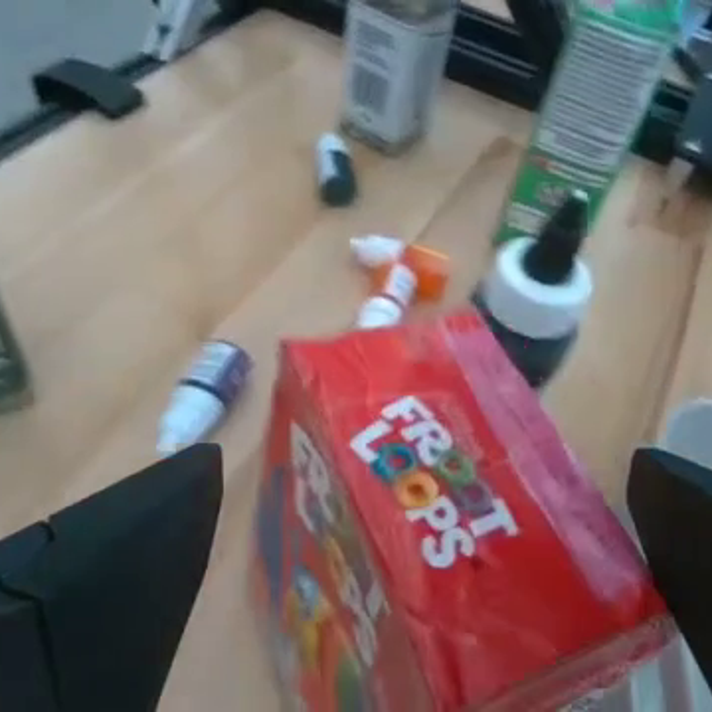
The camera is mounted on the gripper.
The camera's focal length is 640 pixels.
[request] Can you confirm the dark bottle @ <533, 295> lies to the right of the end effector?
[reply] yes
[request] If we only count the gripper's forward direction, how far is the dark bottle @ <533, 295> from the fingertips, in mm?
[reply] 73 millimetres
